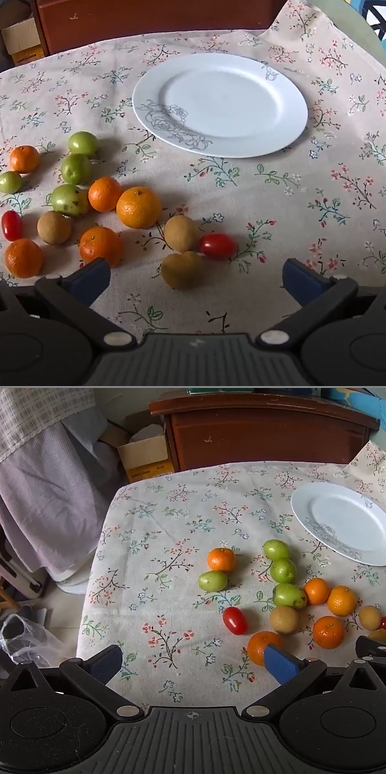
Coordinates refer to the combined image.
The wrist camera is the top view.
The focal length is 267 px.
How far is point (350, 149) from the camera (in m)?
0.271
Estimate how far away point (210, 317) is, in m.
0.174
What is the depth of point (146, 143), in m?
0.268
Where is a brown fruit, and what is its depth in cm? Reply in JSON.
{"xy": [183, 269], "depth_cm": 17.2}
